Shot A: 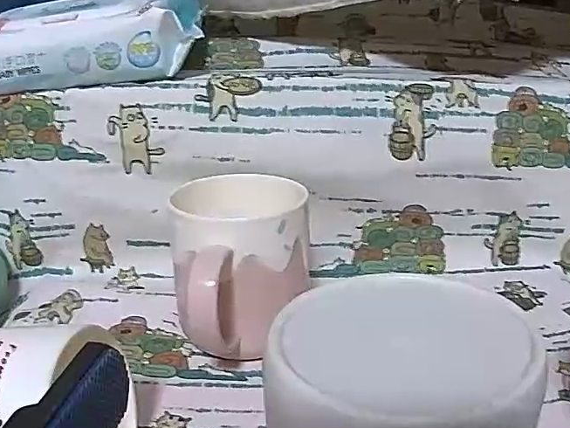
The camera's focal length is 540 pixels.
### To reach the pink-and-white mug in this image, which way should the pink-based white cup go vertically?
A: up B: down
A

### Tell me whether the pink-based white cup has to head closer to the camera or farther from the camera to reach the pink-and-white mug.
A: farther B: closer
A

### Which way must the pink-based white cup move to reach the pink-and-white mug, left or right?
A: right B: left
A

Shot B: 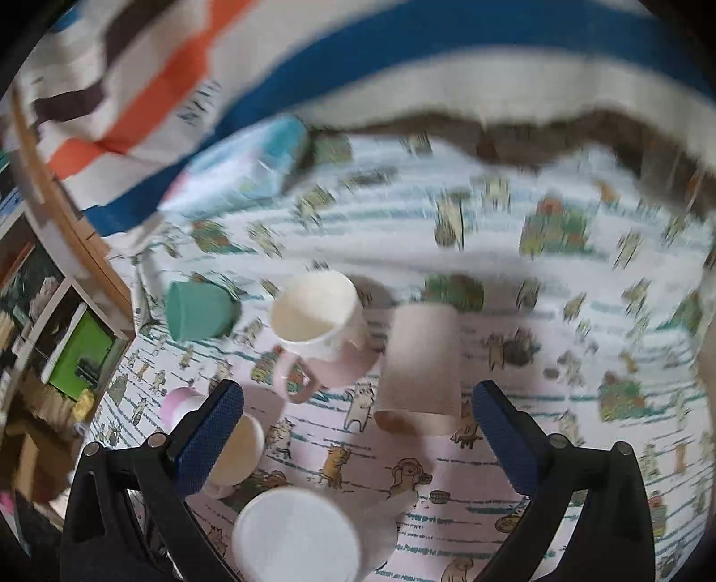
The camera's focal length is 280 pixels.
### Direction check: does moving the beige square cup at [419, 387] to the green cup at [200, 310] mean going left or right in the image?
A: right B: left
B

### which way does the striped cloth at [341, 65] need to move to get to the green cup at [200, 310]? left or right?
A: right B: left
B

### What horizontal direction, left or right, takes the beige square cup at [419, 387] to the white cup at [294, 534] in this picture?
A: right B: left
B

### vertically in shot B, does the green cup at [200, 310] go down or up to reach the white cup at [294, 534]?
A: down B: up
A

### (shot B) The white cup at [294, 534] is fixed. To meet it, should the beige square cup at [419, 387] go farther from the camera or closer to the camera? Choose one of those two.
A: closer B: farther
A

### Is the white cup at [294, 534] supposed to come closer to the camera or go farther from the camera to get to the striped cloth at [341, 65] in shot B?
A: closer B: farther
B

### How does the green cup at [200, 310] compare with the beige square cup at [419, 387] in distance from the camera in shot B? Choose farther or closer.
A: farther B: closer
A

